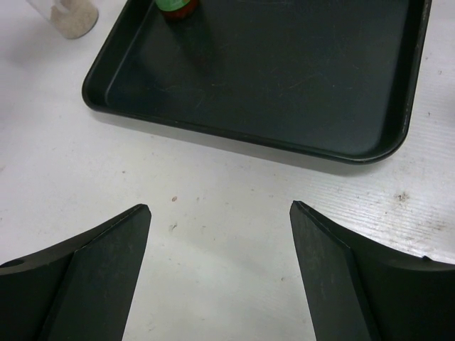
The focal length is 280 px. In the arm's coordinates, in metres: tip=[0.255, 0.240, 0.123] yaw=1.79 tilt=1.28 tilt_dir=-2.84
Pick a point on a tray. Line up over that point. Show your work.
Tray: pixel (313, 77)
Going straight down, the gripper lands at: (255, 240)
Offset right in the image ~ 0.068 m
Offset up in the image ~ 0.155 m
Image right, in the arm's axes = (cos(yaw), sin(yaw)) = (cos(1.79), sin(1.79)) = (-0.217, 0.976)
Image up, in the arm's axes = (-sin(yaw), cos(yaw)) = (-0.976, -0.217)
Move = offset right * image right + offset up * image up = 0.068 * (-0.217, 0.976) + 0.155 * (-0.976, -0.217) = (-0.166, 0.033) m
Goal = tip + move = (0.255, 0.240) + (-0.166, 0.033) = (0.089, 0.273) m
Length of the move = sqrt((-0.166)**2 + 0.033**2) = 0.169 m
Lined up before the move (within 0.02 m)? 0.169 >= 0.02, so no
